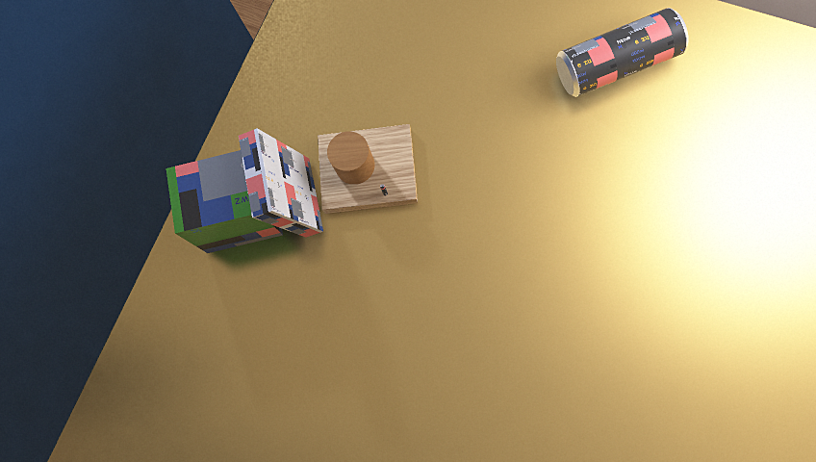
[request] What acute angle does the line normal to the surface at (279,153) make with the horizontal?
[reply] 15 degrees
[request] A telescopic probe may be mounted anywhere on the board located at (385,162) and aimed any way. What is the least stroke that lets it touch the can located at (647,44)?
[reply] 17.7 centimeters
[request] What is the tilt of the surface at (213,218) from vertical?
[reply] 89 degrees
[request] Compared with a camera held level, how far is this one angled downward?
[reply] 74 degrees
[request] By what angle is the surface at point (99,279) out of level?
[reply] 90 degrees
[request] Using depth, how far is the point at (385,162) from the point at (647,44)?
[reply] 30.7 centimeters
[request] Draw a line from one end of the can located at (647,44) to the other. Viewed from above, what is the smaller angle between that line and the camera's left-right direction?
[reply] 21 degrees
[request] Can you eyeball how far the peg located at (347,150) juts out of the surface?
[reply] 4.6 centimeters
